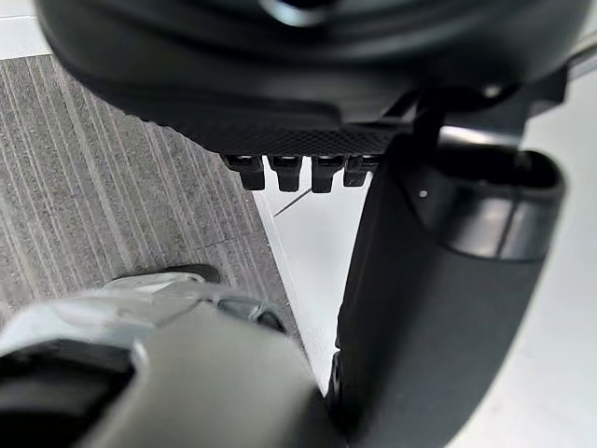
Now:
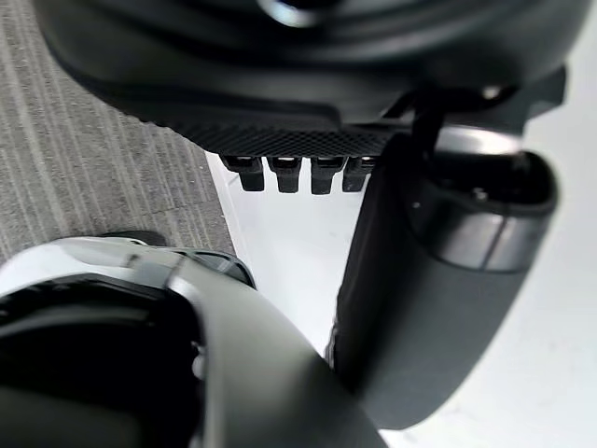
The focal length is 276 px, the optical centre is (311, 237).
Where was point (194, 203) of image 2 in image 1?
[242, 234]
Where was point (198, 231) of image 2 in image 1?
[246, 261]
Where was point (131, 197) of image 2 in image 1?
[186, 233]
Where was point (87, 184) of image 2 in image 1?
[148, 224]
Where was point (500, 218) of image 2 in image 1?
moved
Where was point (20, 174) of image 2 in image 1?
[90, 220]
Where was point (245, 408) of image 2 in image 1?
out of view
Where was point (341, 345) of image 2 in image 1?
on the gripper
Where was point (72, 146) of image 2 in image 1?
[134, 191]
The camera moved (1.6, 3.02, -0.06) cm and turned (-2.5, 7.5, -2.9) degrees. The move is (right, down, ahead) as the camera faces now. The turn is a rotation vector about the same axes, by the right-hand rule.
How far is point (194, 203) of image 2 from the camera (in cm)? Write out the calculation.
Same point in image 1: (242, 234)
Lens distortion: small
With the camera's turn undone = (242, 234) rotated by (2.5, -7.5, 2.9) degrees = (202, 217)
Parallax in y = 217 - 203 = 14 px
Pixels from centre = 217 - 237 = -20 px
Depth = (focal length × move down - pixels from centre × move ahead) / parallax = (276 × 3.02 - (-20) × (-0.06)) / 14 = (833.52 - 1.2) / 14 = 832.32 / 14 = 59.5 cm
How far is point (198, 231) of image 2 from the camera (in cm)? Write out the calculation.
Same point in image 1: (246, 261)
Lens distortion: small
With the camera's turn undone = (246, 261) rotated by (2.5, -7.5, 2.9) degrees = (206, 245)
Parallax in y = 245 - 231 = 14 px
Pixels from centre = 245 - 237 = 8 px
Depth = (focal length × move down - pixels from centre × move ahead) / parallax = (276 × 3.02 - 8 × (-0.06)) / 14 = (833.52 - (-0.48)) / 14 = 834 / 14 = 59.6 cm
